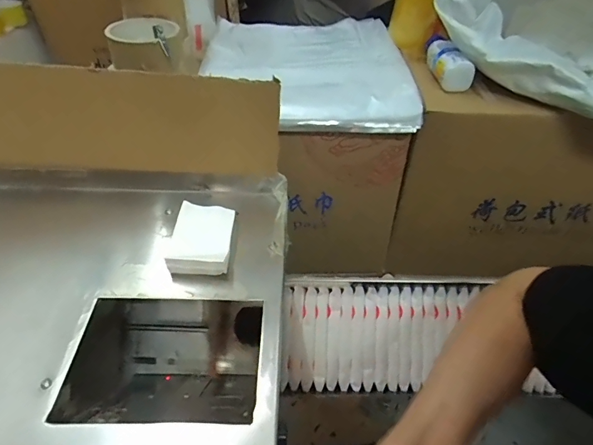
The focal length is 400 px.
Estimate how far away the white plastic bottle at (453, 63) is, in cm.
64.5
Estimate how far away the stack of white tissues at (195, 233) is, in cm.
47.3
